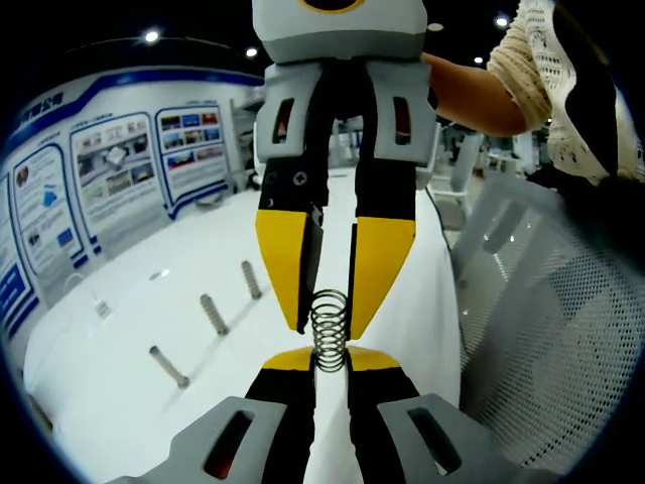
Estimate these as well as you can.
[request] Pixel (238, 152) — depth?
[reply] About 252.4 centimetres.
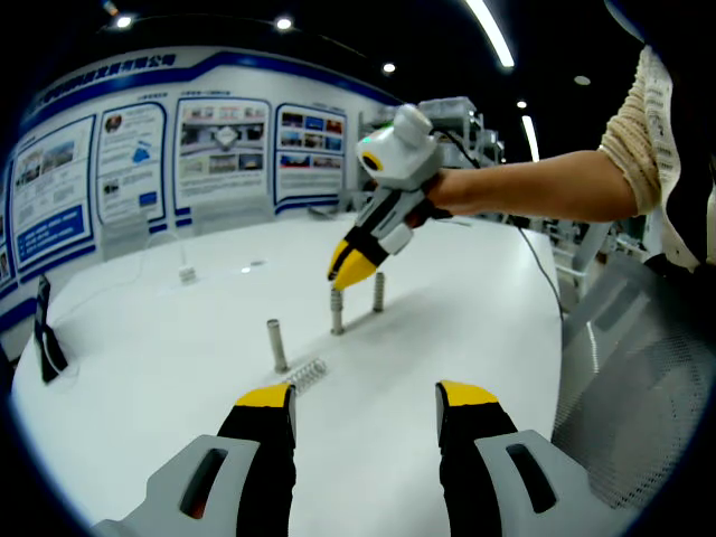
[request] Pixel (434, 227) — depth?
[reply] About 105.7 centimetres.
